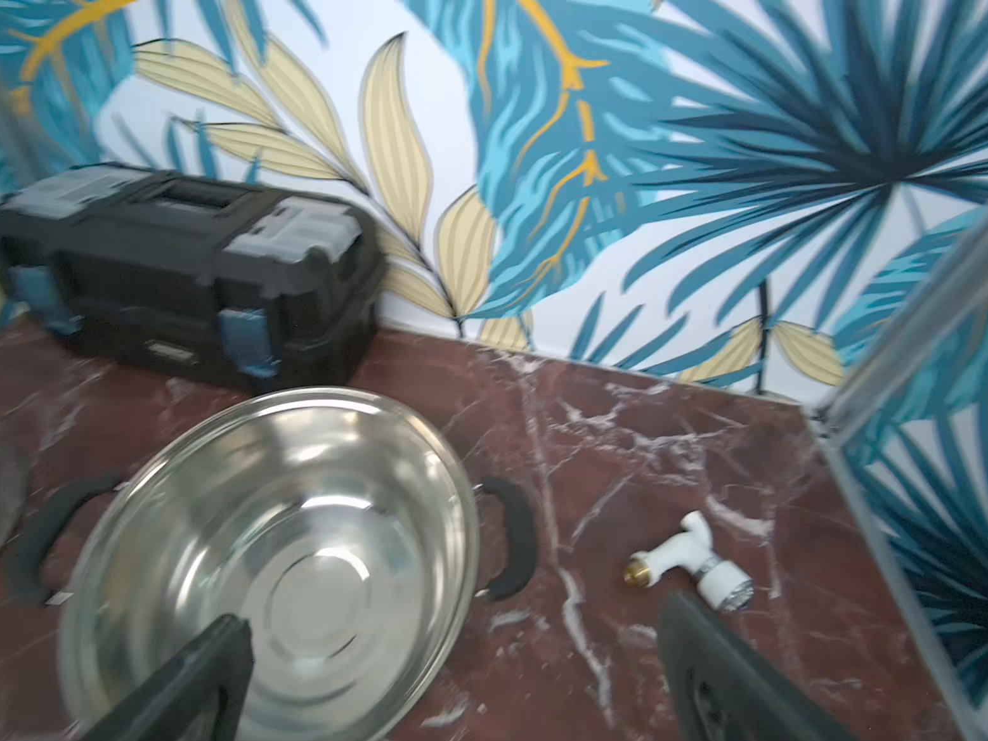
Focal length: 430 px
Estimate the camera's range to the stainless-steel pot at x=297, y=521.
(a) 26 centimetres
(b) 42 centimetres
(c) 68 centimetres
(b)

Sideways distance, fingertips to the stainless-steel pot at x=297, y=521?
(a) left: 16 centimetres
(b) right: 16 centimetres
(a)

